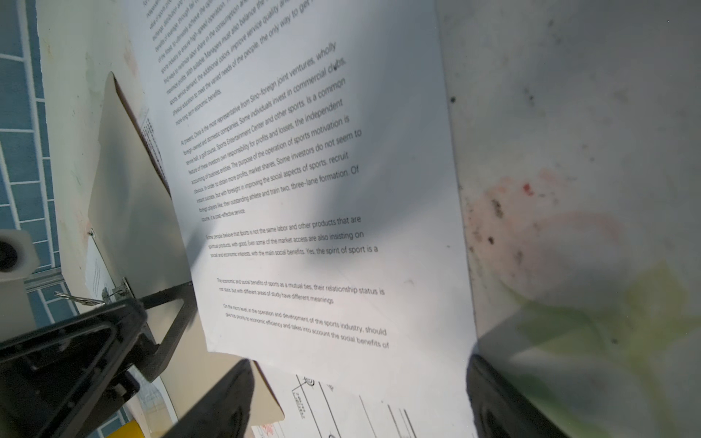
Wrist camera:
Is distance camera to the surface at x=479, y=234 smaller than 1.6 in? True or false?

false

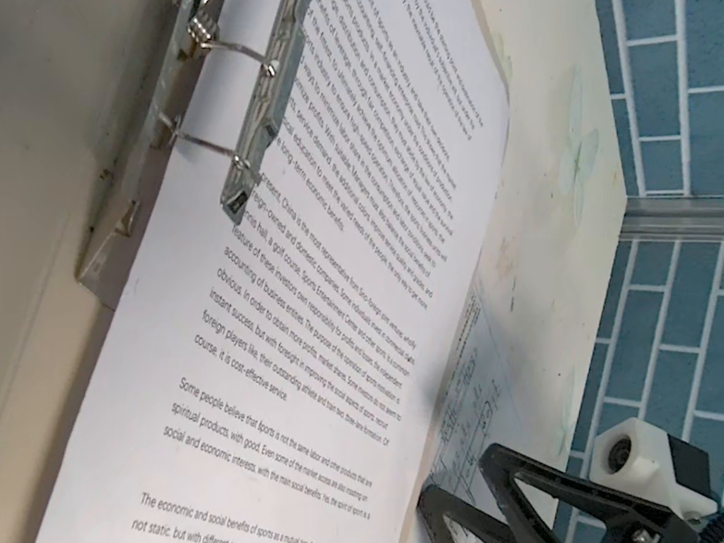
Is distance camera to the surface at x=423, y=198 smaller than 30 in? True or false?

true

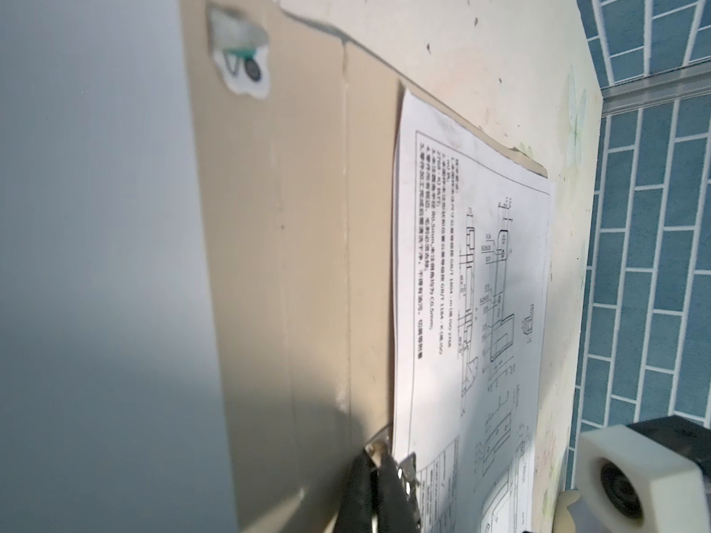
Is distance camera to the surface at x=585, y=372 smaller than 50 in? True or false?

true

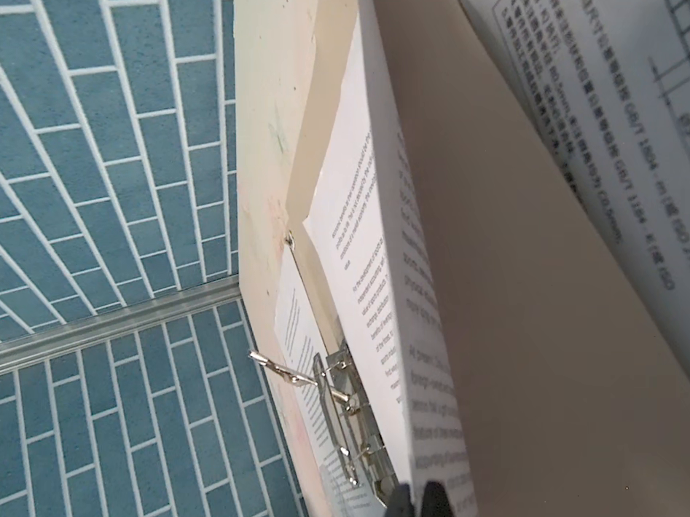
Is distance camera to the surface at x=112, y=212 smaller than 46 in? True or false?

true

